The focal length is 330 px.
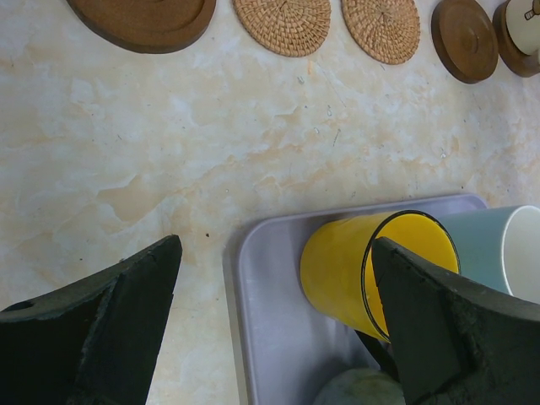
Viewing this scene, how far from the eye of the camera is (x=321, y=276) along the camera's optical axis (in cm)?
23.6

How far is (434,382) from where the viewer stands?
91mm

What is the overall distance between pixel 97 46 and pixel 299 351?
27.0 cm

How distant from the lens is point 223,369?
0.781ft

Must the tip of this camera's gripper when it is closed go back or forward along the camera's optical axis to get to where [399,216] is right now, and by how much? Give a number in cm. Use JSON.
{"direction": "forward", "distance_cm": 6.4}

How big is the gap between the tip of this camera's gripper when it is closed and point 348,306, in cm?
8.8

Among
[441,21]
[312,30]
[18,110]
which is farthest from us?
[441,21]

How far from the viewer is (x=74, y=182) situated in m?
0.211

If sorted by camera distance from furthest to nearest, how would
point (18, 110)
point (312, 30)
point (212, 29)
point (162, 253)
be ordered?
point (312, 30) → point (212, 29) → point (18, 110) → point (162, 253)

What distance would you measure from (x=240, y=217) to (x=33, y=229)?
134mm

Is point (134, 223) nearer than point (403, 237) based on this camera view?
Yes

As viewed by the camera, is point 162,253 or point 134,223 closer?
point 162,253

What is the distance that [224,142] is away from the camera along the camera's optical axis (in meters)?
0.258

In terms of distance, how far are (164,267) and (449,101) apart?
38.0cm

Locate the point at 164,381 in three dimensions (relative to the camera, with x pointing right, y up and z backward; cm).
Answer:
(-7.4, -12.1, -22.1)

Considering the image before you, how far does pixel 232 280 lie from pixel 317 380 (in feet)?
0.363

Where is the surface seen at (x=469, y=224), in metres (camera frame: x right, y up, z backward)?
(0.155, -0.017, -0.260)

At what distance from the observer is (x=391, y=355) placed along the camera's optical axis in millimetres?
244

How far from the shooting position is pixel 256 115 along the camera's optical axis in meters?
0.272

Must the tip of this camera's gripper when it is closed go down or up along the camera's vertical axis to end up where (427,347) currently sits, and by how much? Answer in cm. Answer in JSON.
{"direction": "down", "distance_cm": 2.3}

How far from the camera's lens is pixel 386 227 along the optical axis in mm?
224

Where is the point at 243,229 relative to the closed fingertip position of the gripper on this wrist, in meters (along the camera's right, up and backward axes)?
(-0.025, -0.001, -0.107)

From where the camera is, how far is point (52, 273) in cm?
20.1

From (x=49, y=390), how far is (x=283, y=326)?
0.675 ft

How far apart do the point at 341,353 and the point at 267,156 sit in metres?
0.178

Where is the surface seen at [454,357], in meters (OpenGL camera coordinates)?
(0.045, -0.038, -0.081)

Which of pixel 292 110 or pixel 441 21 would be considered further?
pixel 441 21
